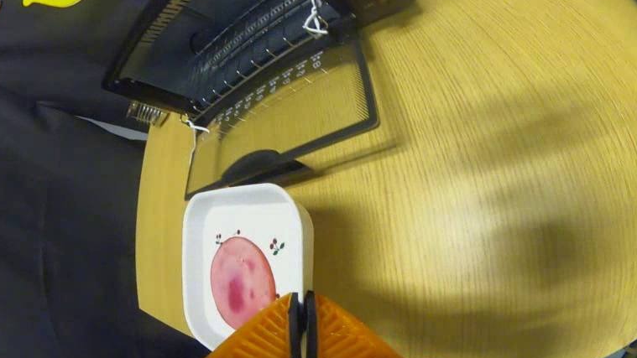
the wooden bench @ x=520, y=172 z distance from camera - 5.7 in
nearest to cam (point x=162, y=194|point x=445, y=325) - point x=445, y=325
point x=498, y=342 camera distance - 4.7 in
